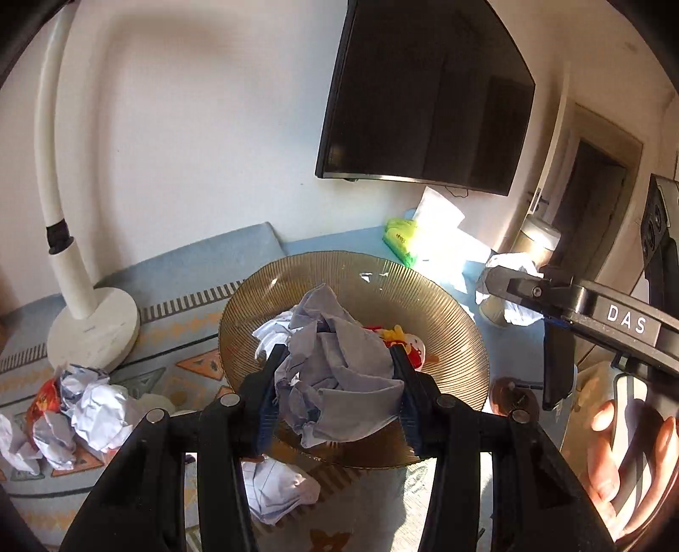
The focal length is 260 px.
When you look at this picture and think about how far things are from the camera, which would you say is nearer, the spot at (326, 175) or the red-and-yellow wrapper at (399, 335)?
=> red-and-yellow wrapper at (399, 335)
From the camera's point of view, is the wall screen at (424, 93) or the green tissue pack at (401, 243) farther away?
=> green tissue pack
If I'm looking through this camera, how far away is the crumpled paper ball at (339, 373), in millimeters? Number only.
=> 92
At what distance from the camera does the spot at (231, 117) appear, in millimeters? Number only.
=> 288
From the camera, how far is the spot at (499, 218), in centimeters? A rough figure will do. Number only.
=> 122
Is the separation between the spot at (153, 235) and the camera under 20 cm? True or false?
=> false
